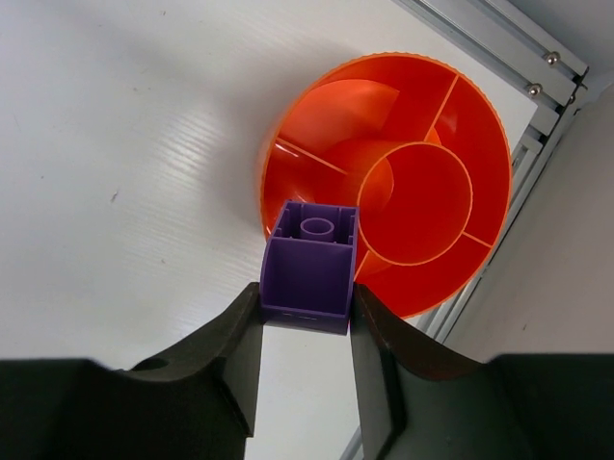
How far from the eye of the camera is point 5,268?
264 mm

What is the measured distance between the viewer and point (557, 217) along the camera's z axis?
0.335 m

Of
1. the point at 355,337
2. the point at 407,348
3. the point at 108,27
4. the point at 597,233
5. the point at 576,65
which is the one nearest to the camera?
the point at 407,348

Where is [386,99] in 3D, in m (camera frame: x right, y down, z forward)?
(0.055, -0.091, 0.264)

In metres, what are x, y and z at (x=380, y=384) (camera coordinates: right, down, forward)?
(0.015, 0.033, 0.079)

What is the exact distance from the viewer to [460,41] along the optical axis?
1.002ft

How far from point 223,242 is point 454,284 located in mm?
167

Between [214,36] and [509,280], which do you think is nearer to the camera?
[214,36]

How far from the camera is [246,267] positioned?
29.7 cm

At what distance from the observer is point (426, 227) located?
0.780 ft

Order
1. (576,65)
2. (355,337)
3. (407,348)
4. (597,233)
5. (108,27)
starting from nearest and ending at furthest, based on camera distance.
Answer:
(407,348) < (355,337) < (108,27) < (597,233) < (576,65)

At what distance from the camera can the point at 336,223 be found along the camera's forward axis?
156 millimetres

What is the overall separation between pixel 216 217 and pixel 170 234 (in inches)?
1.40

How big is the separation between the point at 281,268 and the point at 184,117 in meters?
0.173

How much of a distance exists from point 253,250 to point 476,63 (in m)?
0.228

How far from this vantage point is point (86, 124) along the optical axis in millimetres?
253

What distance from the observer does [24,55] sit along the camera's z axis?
0.238 meters

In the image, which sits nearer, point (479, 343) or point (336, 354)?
point (336, 354)

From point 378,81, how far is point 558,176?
0.707 feet

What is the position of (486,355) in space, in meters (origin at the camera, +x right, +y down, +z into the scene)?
(0.167, 0.118, 0.348)

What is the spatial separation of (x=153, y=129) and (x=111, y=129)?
27mm

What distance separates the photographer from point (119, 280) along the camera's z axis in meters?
0.281
